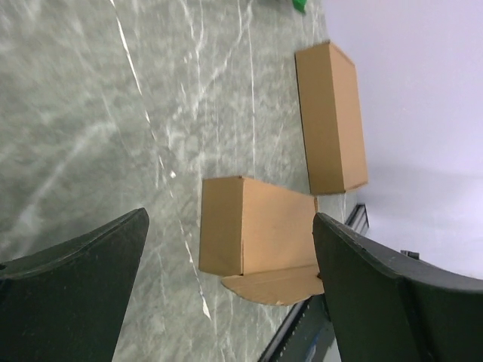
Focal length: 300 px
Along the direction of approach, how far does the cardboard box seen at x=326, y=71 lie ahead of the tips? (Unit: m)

0.385 metres

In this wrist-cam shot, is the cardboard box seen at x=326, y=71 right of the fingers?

yes

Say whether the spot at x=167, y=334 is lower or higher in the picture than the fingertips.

lower

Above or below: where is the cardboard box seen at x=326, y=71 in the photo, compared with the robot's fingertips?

above

